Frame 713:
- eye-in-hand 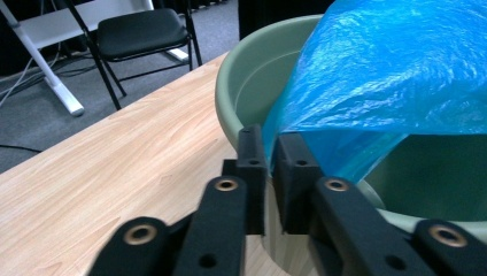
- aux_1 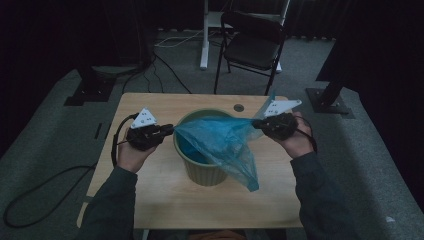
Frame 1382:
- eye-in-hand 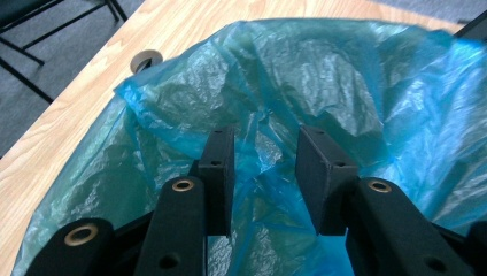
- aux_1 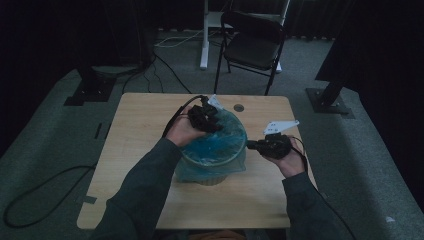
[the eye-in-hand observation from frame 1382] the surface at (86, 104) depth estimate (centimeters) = 34.9
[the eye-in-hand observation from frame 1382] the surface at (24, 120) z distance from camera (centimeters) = 108.3
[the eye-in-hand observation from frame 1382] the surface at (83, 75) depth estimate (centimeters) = 37.0
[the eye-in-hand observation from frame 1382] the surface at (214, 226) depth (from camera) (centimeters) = 7.9
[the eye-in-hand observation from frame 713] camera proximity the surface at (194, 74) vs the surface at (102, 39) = surface at (194, 74)
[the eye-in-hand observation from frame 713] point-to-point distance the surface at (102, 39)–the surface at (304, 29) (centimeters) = 108.3
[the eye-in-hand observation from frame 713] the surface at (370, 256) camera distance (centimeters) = 4.8
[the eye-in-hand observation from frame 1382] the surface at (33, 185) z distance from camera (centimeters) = 30.6
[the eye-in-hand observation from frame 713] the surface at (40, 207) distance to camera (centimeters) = 32.8
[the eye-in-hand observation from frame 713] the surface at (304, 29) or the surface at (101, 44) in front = surface at (304, 29)
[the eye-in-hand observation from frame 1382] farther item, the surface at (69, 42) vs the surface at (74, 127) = surface at (69, 42)
